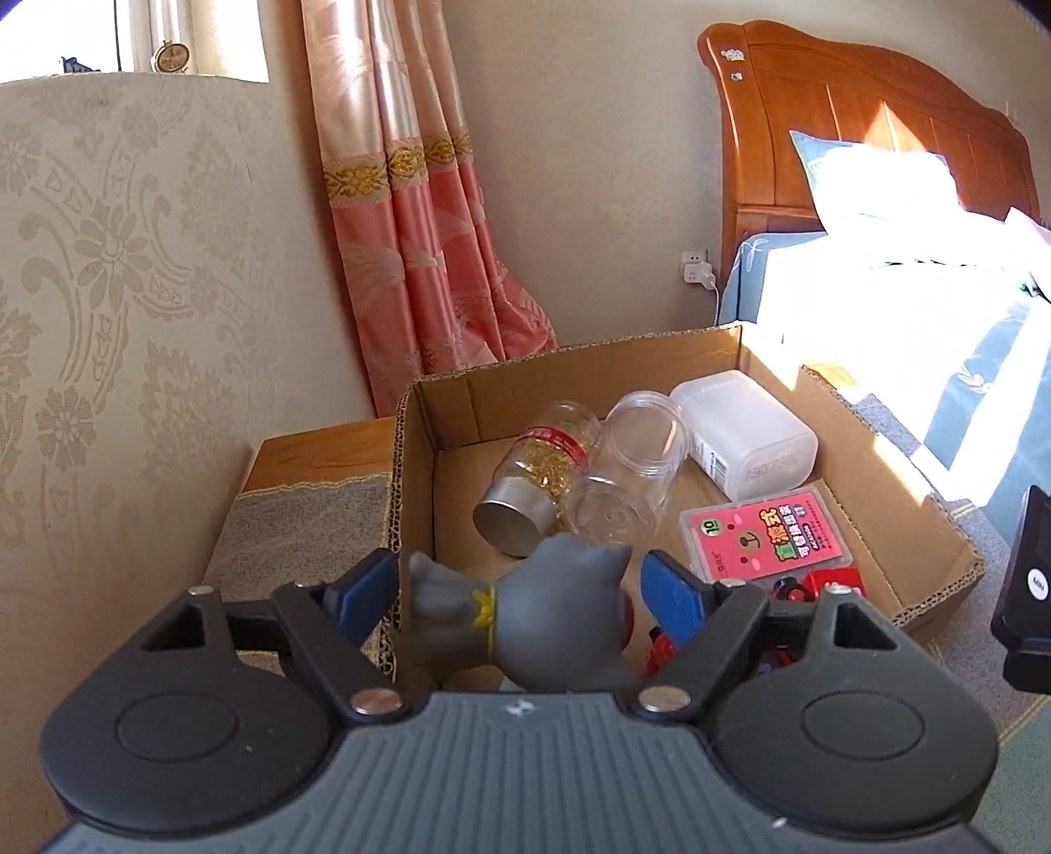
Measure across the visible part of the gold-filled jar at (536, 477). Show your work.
Physical size: about 9.7 cm
Endpoints: (497, 548), (577, 404)
Size in the image = sqrt((577 - 497)^2 + (548 - 404)^2) = 165 px
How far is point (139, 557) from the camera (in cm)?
23.5
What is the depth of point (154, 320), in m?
0.277
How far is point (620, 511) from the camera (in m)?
0.232
